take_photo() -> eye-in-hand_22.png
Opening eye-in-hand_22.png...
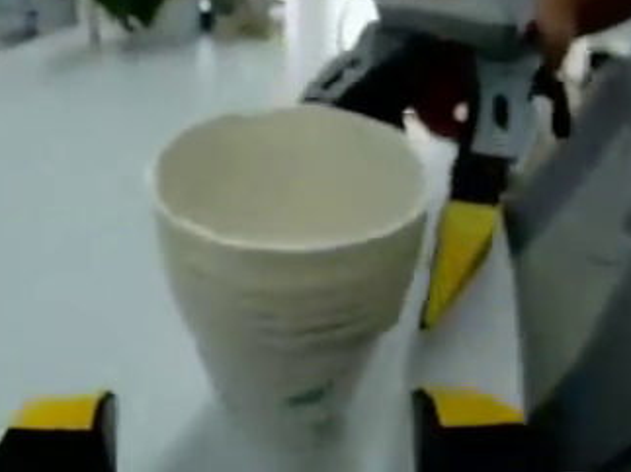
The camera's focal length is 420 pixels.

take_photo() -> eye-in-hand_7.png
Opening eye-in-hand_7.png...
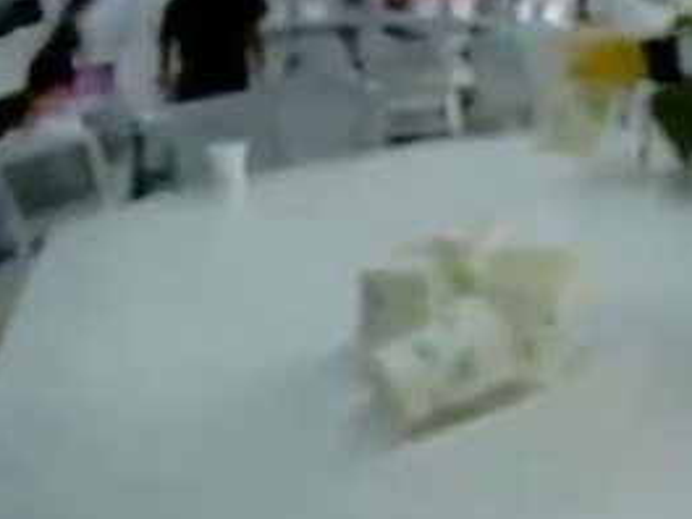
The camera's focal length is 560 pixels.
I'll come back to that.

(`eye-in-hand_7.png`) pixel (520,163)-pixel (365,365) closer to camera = pixel (365,365)
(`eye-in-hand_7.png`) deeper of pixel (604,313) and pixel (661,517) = pixel (604,313)
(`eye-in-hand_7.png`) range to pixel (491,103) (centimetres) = 283.8
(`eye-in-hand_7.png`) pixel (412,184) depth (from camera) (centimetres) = 91.6
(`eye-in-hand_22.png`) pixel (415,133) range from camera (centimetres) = 41.2
